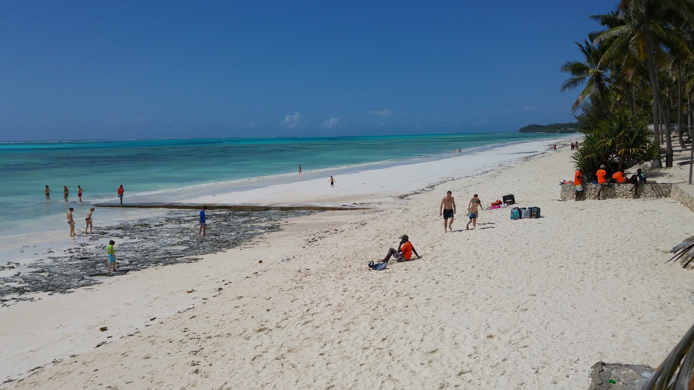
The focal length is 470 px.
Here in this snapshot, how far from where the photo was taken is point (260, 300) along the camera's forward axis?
9781 millimetres

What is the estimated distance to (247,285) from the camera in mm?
11010

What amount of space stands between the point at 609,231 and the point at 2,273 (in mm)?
16516

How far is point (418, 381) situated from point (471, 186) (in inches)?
833

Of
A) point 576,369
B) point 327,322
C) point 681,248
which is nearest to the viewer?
point 681,248

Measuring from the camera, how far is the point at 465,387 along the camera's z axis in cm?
568

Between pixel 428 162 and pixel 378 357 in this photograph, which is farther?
pixel 428 162

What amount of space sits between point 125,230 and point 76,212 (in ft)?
23.5

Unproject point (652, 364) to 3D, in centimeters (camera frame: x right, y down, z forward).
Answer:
(366, 203, 551)

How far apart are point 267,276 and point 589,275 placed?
7.15 meters

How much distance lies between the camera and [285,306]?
911 centimetres

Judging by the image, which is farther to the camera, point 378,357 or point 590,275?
point 590,275

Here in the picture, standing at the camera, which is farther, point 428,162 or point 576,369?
point 428,162

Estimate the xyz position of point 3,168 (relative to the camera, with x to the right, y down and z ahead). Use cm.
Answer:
(-4479, -347, 6279)

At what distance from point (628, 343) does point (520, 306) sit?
5.91 ft

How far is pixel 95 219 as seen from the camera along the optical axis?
876 inches

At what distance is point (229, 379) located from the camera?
6667 millimetres

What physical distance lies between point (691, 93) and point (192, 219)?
50.2 metres

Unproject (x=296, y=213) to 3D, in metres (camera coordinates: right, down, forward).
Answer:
(-2.32, 0.86, 21.90)

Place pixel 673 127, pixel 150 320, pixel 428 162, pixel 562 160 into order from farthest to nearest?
pixel 673 127
pixel 428 162
pixel 562 160
pixel 150 320

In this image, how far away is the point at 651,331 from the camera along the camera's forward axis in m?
6.31

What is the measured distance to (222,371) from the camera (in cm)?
693

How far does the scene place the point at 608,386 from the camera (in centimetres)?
477
